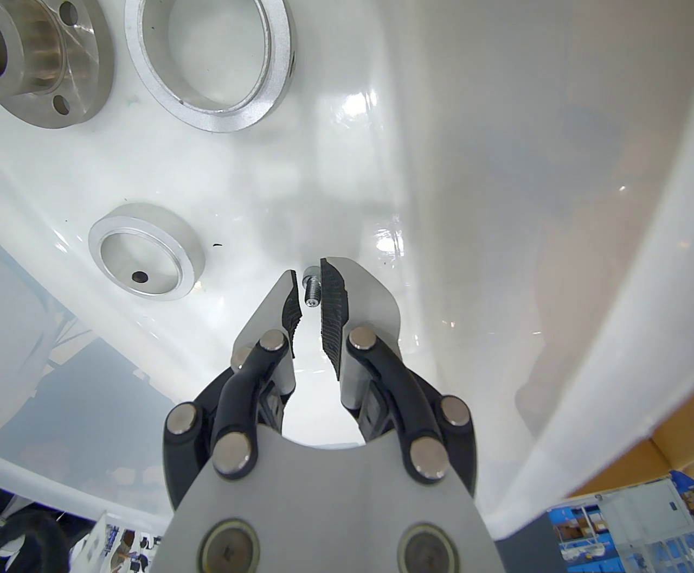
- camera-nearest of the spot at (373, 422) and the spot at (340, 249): spot at (373, 422)
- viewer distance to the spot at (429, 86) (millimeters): 82
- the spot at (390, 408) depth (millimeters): 69
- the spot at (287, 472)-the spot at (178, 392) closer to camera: spot at (287, 472)
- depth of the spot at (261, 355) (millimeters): 82
